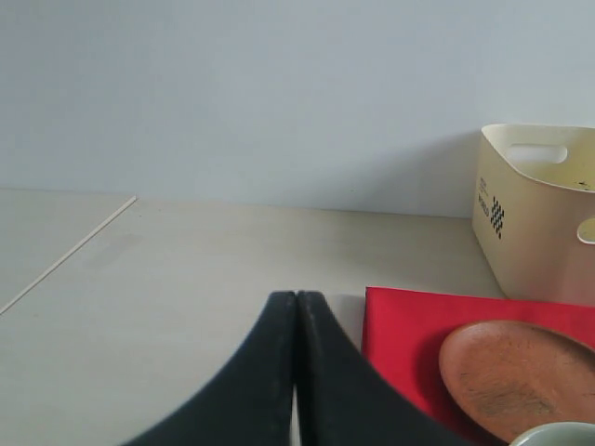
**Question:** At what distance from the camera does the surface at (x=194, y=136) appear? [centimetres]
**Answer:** 70.3

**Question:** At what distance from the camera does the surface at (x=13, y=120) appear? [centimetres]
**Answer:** 73.2

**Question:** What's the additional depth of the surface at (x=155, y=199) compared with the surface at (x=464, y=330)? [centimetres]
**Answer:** 32.2

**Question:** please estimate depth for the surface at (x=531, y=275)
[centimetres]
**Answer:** 48.2

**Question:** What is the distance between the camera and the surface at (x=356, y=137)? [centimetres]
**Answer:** 66.6

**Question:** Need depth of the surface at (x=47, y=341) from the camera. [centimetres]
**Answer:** 44.4

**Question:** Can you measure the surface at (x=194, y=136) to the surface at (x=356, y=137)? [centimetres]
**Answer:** 24.6

